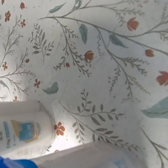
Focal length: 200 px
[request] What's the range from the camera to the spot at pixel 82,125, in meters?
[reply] Roughly 0.248m.
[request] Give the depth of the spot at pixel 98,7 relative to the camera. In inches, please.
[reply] Roughly 9.4in.
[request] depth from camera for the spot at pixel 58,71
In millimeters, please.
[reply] The camera is 268mm from the spot at pixel 58,71.
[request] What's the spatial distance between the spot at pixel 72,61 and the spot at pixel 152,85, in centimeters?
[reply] 9.3cm or so.
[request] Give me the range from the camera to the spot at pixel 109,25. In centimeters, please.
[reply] Its depth is about 23.1cm.
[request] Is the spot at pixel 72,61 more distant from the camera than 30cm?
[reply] No
